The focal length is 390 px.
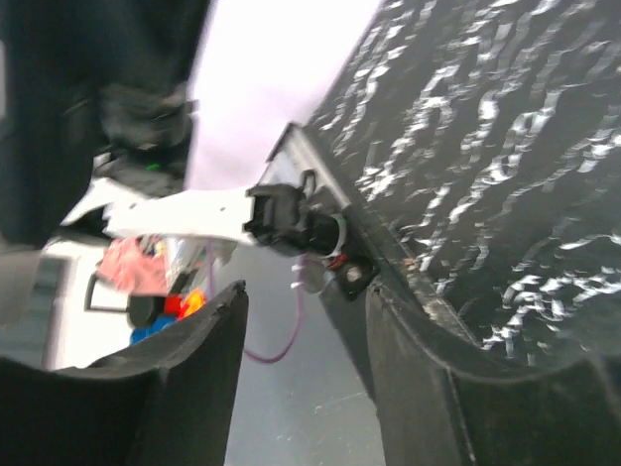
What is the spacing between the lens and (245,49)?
0.652 m

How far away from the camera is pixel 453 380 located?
0.197ft

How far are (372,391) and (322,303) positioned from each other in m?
0.151

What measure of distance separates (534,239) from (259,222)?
294 millimetres

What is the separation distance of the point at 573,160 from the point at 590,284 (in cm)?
11.0

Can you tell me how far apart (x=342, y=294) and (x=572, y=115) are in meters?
0.333

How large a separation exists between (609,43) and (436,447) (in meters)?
0.417

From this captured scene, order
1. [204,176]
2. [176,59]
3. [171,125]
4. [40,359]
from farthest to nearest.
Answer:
[40,359] → [204,176] → [171,125] → [176,59]

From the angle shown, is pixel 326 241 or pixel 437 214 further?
pixel 326 241

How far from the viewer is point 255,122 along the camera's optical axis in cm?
74.5

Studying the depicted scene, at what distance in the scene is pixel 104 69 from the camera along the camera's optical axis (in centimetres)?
15.1

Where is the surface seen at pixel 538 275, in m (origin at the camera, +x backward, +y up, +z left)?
(-0.341, -0.037, -0.201)

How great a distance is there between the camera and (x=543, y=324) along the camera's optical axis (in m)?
0.328

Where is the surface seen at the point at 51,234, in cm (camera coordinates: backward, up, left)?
(-12.9, -0.1, 8.7)

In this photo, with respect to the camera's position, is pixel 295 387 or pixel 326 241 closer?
pixel 326 241

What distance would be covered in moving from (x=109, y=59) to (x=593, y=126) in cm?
37.2

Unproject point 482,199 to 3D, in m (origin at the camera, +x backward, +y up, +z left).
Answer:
(-0.403, 0.034, -0.179)

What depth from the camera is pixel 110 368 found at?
6.9 cm

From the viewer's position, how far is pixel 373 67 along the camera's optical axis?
1.984 ft

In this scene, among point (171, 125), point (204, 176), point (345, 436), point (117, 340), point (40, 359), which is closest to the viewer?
point (171, 125)

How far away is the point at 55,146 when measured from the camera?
4.72 inches

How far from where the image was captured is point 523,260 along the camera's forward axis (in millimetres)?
354

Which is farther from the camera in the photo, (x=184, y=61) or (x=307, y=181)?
(x=307, y=181)
